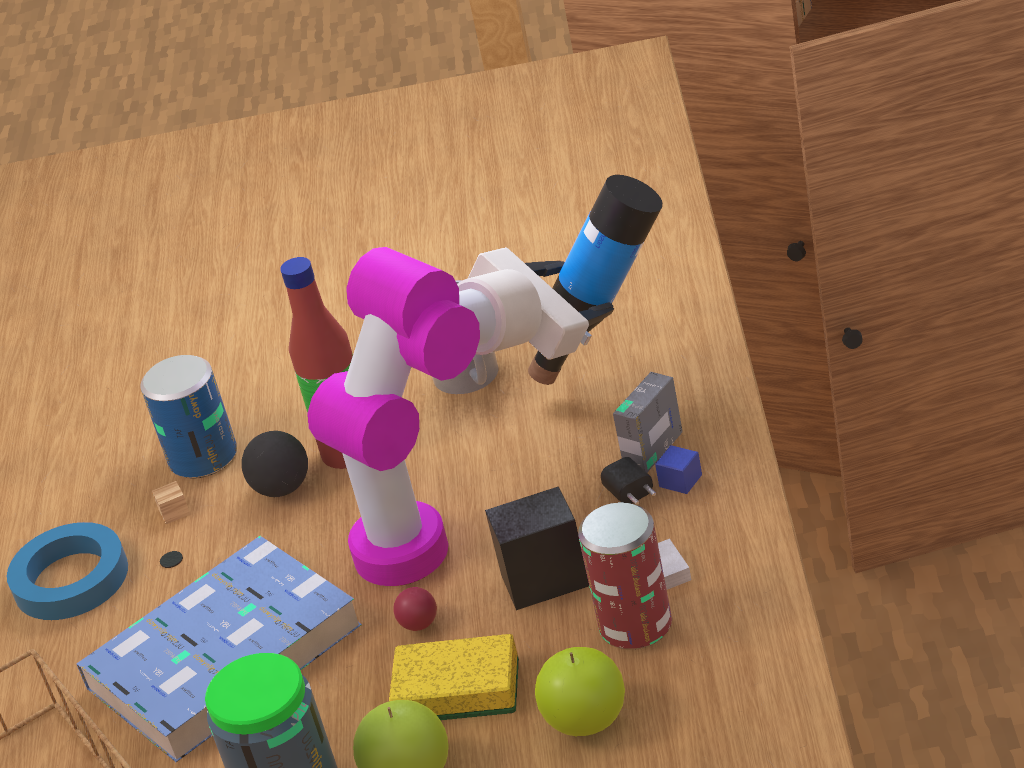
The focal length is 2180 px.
The bottle at column 602, row 254 is at a depth of 2.10 meters.
From the spot at column 221, row 615 to the plug at column 627, row 481 it is 0.40 meters.
Measured from the camera, the spot at column 421, row 395 is 2.29 meters away.
The estimated depth of the plug at column 627, row 481 from the camera is 2.07 meters.
